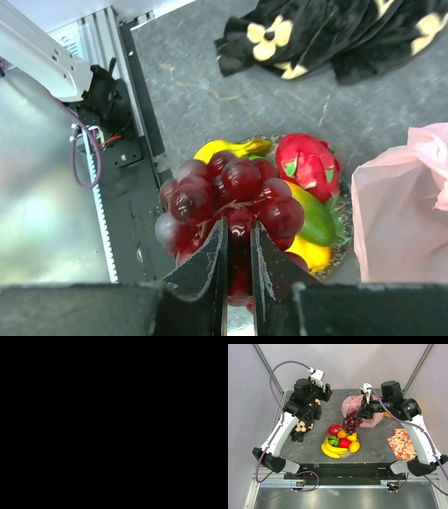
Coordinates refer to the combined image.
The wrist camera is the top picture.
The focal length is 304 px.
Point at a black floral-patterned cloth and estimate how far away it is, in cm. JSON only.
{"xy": [339, 34], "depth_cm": 53.2}
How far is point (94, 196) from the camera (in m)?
0.595
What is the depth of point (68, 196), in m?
0.605
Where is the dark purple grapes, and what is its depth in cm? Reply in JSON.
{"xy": [224, 203], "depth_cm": 15.7}
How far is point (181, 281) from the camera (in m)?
0.078
